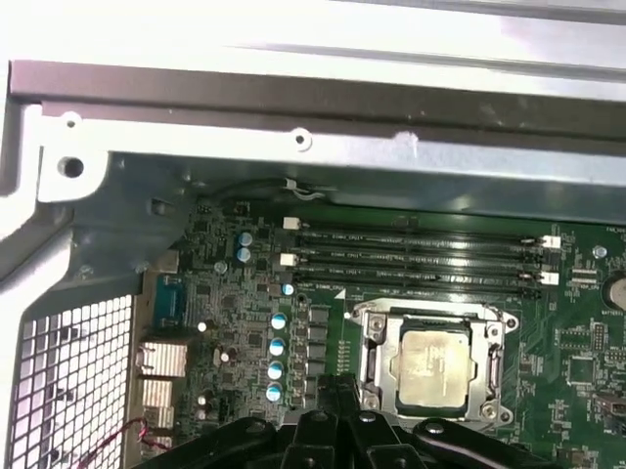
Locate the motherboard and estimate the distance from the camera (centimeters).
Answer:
[245,293], 23.1 centimeters

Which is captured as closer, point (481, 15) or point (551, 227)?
point (551, 227)

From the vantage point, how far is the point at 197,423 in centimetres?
22.8

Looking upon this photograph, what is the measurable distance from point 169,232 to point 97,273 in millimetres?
39

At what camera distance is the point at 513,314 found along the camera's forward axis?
0.762 feet

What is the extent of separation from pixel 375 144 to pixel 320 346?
0.163 meters

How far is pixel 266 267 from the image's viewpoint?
0.231 meters

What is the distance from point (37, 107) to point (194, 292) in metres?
0.159

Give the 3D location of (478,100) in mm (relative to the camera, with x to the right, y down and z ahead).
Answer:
(36, -30, 83)

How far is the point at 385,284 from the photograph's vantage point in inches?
9.08

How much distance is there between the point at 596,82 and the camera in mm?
259

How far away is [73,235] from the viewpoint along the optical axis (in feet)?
0.329

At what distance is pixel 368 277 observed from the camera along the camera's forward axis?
0.230m

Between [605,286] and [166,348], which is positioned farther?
[605,286]

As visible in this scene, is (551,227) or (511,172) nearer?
(511,172)

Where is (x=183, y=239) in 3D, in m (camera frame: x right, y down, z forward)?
(-0.076, 0.001, 0.230)

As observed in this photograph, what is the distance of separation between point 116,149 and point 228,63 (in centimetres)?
19.7

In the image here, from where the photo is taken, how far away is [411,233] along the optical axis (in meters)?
0.231
